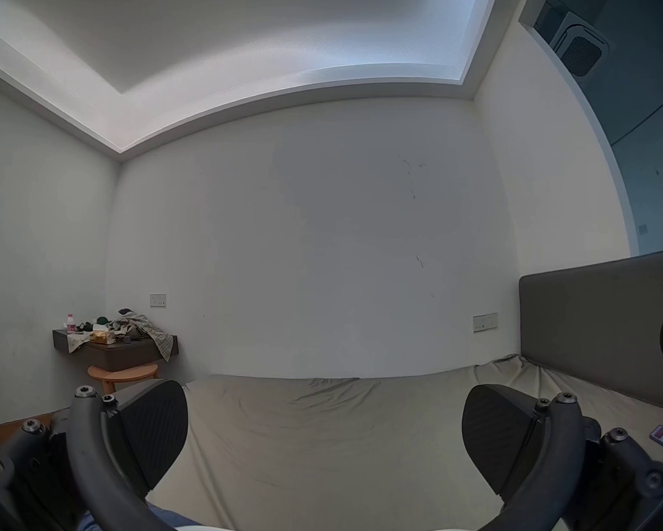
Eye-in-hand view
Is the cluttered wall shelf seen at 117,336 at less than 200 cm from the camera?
yes
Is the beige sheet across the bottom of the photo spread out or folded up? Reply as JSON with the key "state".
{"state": "spread out"}
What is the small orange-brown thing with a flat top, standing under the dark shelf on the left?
It is a small stool.
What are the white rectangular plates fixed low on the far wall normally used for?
Plugging in or switching electrical devices
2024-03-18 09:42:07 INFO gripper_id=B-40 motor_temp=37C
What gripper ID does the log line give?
B-40
